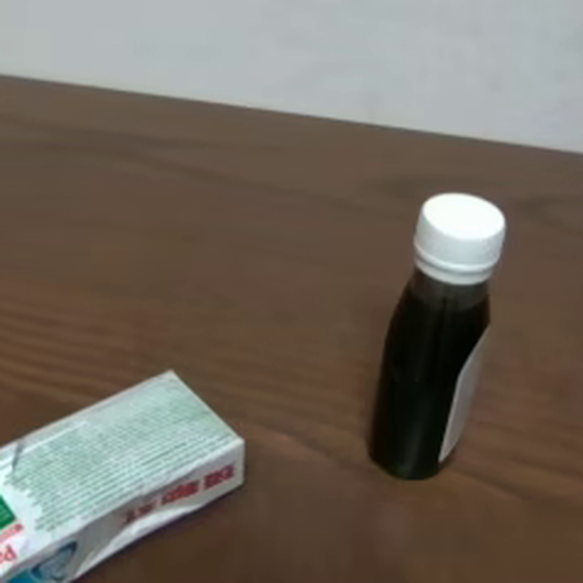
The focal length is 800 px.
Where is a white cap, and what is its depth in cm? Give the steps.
Pixel: (461, 219)
Edge pixels: (415, 238), (503, 238)
Size in the image = 503 - 415 = 88 px
Physical size ≈ 2.9 cm
Distance from the camera = focal length * physical size / size in the image = 800 * 2.9 / 88 = 26.4 cm
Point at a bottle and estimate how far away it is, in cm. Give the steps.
Pixel: (439, 319)
Edge pixels: (390, 328), (482, 345)
Size in the image = sqrt((482 - 390)^2 + (345 - 328)^2) = 94 px
Physical size ≈ 3.3 cm
Distance from the camera = focal length * physical size / size in the image = 800 * 3.3 / 94 = 28.1 cm
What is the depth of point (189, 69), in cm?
62.5
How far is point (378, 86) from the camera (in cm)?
59.7
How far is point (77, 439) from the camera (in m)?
0.286
